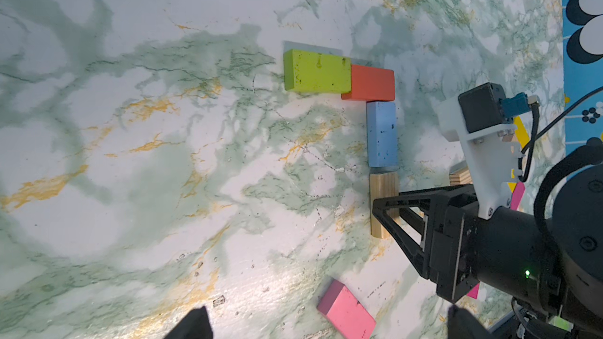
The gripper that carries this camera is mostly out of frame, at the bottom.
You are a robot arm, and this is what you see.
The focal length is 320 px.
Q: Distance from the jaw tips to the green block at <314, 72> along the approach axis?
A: Close to 19.9 centimetres.
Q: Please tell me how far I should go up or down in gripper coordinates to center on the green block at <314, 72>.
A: Move the gripper 2.1 centimetres up.
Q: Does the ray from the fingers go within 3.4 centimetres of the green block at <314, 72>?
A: Yes.
